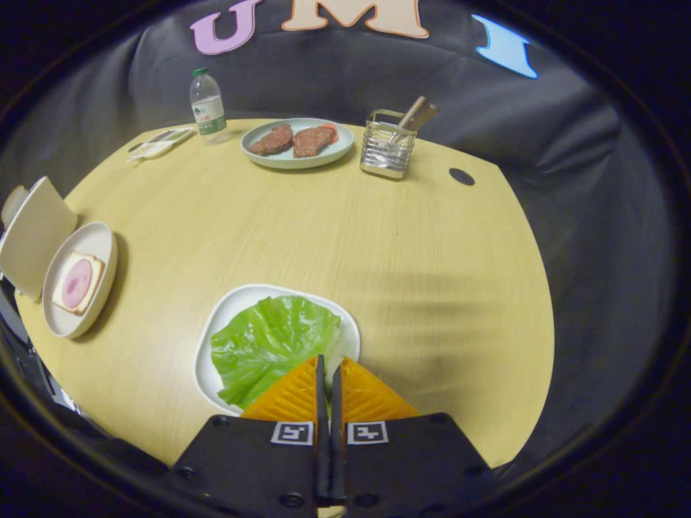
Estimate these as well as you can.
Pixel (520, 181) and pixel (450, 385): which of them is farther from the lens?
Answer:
Probably pixel (520, 181).
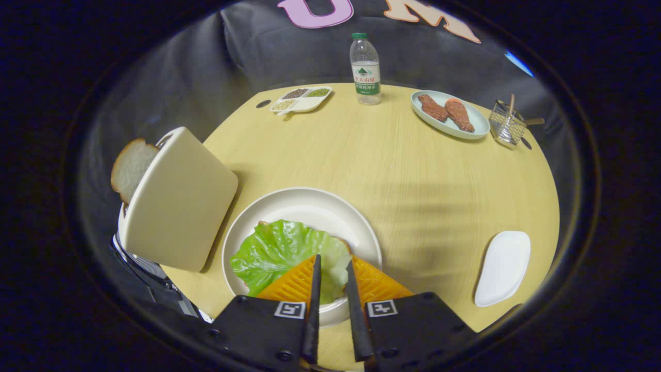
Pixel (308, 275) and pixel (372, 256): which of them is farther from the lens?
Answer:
Probably pixel (372, 256).
